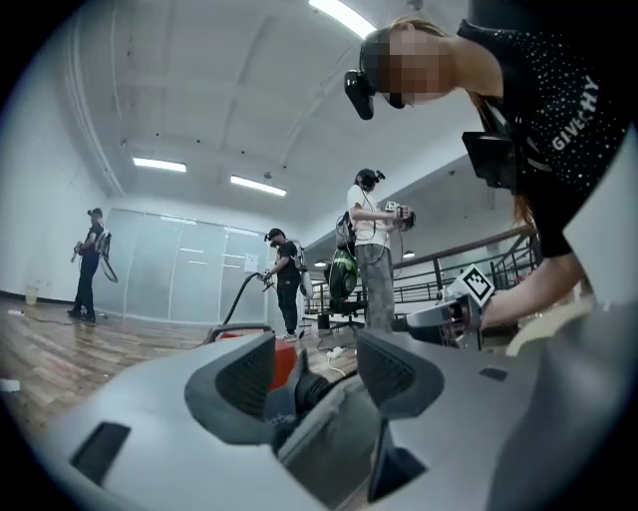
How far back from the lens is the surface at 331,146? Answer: 3.08 m
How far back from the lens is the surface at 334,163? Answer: 3.54 m
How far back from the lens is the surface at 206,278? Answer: 3.07 m
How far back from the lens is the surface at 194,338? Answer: 1.65 m
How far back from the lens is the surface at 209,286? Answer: 3.07 m
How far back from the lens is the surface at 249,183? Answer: 2.88 m
